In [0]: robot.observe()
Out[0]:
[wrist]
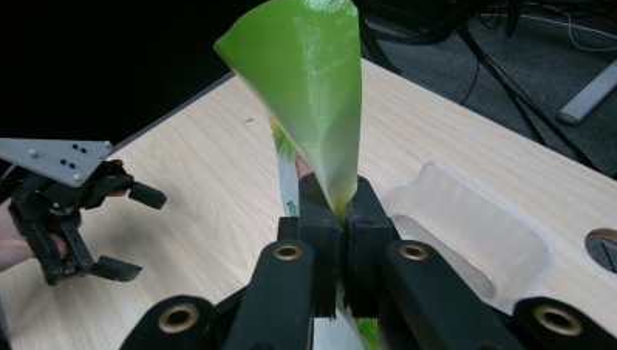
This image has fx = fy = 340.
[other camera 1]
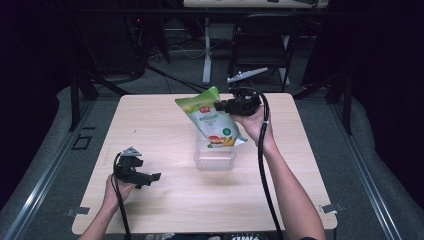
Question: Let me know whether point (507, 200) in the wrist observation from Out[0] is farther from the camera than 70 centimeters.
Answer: no

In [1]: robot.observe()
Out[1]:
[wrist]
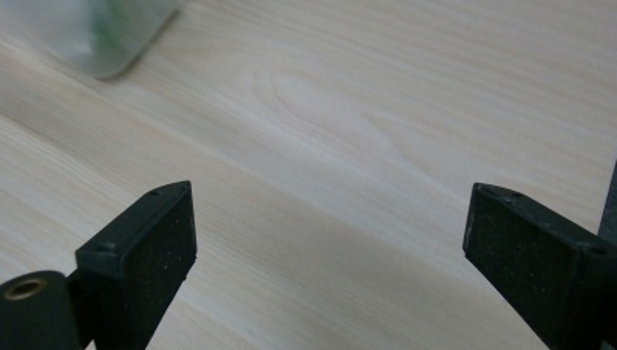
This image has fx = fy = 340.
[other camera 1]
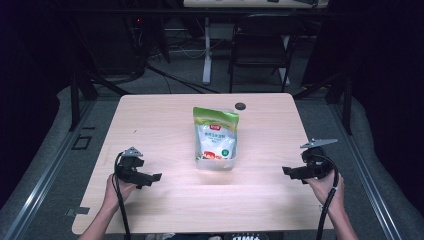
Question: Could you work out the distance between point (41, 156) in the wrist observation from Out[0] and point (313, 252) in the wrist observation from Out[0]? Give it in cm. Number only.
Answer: 29.6

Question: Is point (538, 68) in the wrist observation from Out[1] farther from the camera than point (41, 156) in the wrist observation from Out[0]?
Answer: no

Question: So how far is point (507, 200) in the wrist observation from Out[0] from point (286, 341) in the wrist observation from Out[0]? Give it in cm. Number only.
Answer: 39.7

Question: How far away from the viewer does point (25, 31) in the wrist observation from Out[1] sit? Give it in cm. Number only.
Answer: 24.9

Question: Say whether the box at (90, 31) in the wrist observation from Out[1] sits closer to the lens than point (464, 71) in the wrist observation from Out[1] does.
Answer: yes

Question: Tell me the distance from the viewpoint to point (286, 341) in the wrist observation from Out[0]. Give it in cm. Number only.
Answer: 5.0

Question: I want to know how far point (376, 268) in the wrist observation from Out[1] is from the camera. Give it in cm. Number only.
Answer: 18.4

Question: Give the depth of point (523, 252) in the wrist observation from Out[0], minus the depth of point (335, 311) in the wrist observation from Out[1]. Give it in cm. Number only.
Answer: 10.4

